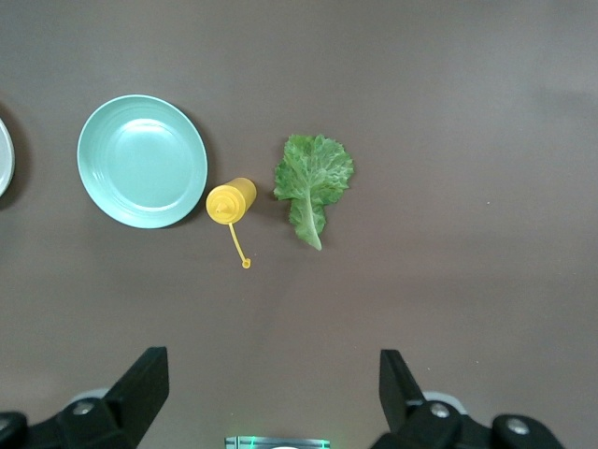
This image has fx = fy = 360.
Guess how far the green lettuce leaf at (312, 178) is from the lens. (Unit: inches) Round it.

The depth is 22 in.

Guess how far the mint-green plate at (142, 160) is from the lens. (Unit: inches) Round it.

The depth is 22 in.

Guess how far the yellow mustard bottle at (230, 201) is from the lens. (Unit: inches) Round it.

The depth is 17 in.

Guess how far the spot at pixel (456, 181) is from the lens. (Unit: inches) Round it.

The depth is 22 in.

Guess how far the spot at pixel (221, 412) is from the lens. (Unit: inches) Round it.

The depth is 26 in.

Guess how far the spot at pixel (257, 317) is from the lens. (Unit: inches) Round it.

The depth is 24 in.

